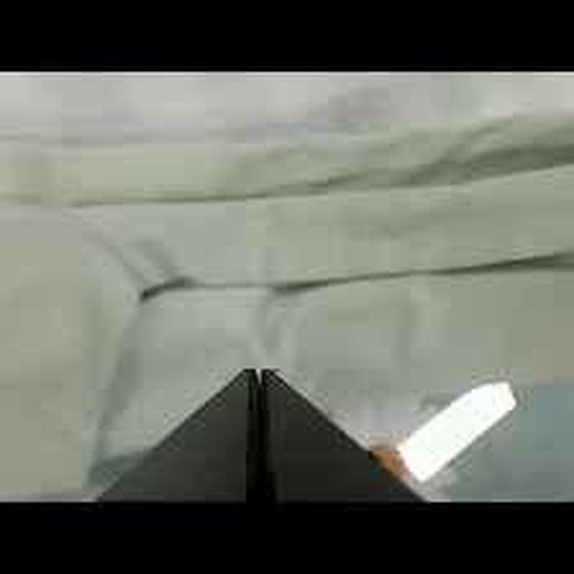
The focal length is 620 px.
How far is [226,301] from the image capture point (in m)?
0.34

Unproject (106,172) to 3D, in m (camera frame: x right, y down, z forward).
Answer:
(-0.081, -0.062, 0.308)

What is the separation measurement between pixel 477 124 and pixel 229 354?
236 mm

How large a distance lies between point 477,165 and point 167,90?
0.21m

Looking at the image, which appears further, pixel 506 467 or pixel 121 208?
pixel 506 467

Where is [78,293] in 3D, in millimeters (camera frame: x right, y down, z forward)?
(-91, -2, 297)

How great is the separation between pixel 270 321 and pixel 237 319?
0.067 ft

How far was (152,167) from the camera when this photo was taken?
12.55 inches

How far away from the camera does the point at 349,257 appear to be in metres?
0.37

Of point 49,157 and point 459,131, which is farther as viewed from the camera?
point 459,131

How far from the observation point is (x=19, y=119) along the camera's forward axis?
0.950 ft

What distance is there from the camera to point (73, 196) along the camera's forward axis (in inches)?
11.88

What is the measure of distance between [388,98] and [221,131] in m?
0.12

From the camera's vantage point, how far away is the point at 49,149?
296mm

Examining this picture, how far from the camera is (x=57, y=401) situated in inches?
11.40

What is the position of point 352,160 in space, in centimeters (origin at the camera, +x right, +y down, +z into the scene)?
(5.2, -8.3, 37.4)

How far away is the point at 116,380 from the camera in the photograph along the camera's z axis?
1.018 ft

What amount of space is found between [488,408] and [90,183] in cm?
28.9

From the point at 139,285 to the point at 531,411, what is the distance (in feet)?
0.94

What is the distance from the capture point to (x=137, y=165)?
0.32 metres

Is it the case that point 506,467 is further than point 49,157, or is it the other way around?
point 506,467
